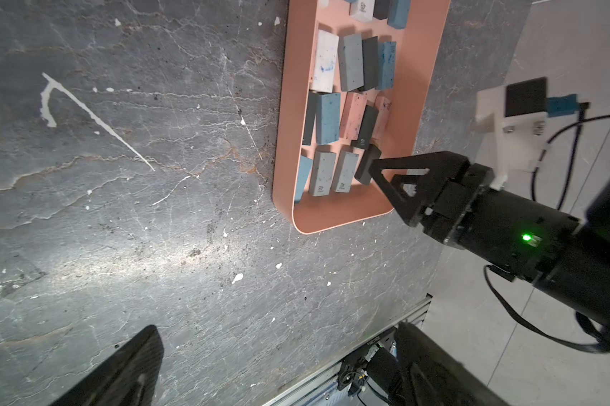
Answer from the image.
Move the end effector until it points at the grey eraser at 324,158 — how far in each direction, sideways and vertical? Right by 4.6cm, then up by 1.7cm.
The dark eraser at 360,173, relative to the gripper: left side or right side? Right.
